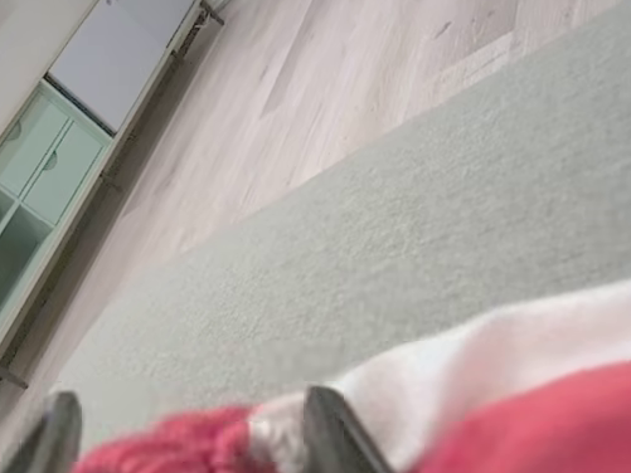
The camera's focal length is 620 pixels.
**How far is the spot at (5, 57) to the spot at (610, 54)? Report lengths in centimetres. Use a full sentence.**
The distance of the spot at (5, 57) from the spot at (610, 54) is about 265.3 centimetres.

**Let me know the depth of the spot at (193, 277). Report lengths in centimetres. Use a full sentence.**
The distance from the camera to the spot at (193, 277) comes out to 37.5 centimetres.

**Going by depth from the camera, is the spot at (5, 57) the nearer one relative to the spot at (513, 161)? True or false?**
False.

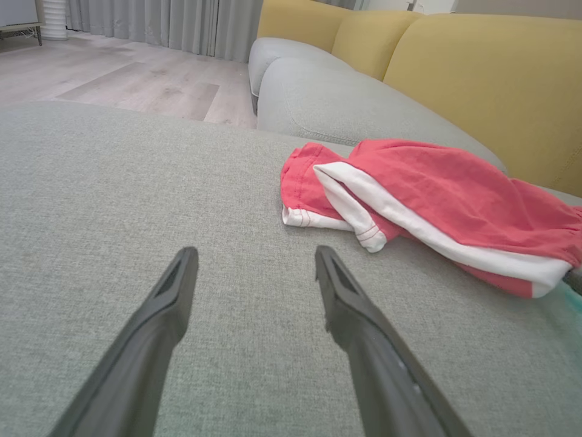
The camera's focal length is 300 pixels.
**How far is the spot at (400, 22) to the garment located at (448, 187)? Report lengths in centimetres. Use a full sentence.**
The distance of the spot at (400, 22) from the garment located at (448, 187) is about 165.9 centimetres.

**Let me know the depth of the garment located at (448, 187). Report lengths in centimetres. Use a full sentence.**
The distance from the camera to the garment located at (448, 187) comes out to 26.0 centimetres.

**Going by depth from the camera, is the spot at (400, 22) the nearer one relative to the spot at (288, 23)? True or false?**
True.

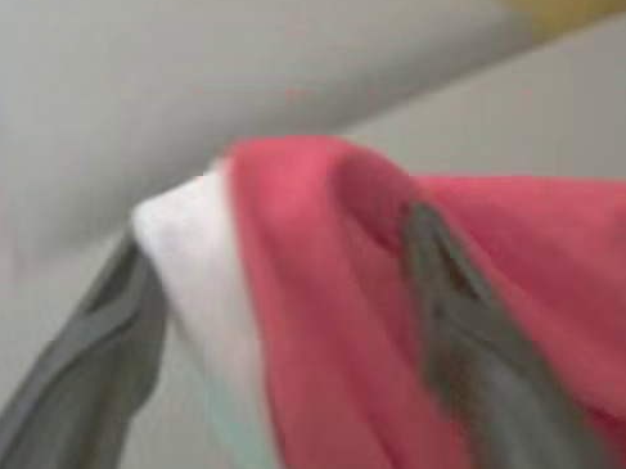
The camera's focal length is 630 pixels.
**How far is the spot at (535, 375) to the spot at (67, 242)? Report lengths in centimetres. Use a full sentence.**
The distance of the spot at (535, 375) from the spot at (67, 242) is about 48.4 centimetres.

**Let me know the depth of the spot at (261, 88). Report lengths in centimetres. Use a full sentence.**
The distance from the camera to the spot at (261, 88) comes out to 55.5 centimetres.

**Going by depth from the camera, is the spot at (455, 364) the nearer one relative to the spot at (275, 97)? True or false?**
True.

